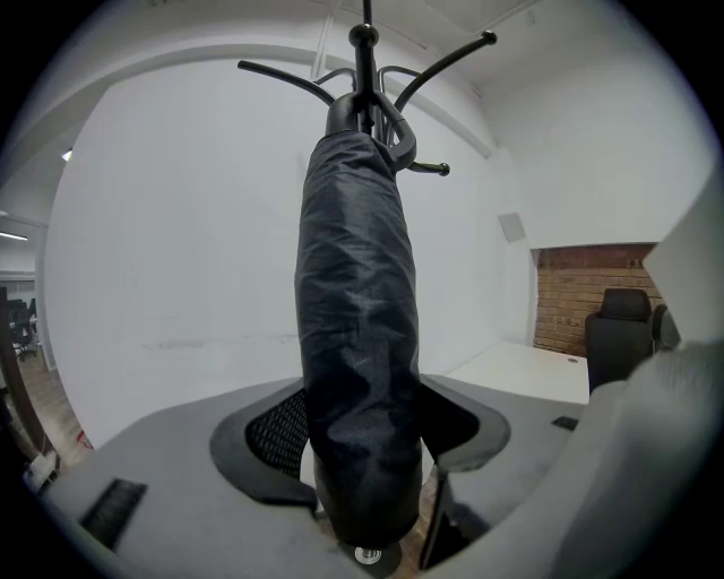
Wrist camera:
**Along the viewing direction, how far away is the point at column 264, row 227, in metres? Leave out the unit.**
0.395

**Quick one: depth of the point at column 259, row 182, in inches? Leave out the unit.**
15.2

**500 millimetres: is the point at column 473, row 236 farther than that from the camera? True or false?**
true

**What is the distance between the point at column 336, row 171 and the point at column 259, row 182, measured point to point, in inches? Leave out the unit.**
18.1

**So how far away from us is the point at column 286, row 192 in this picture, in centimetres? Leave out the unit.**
41.9

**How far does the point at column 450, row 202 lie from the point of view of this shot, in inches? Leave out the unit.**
29.8

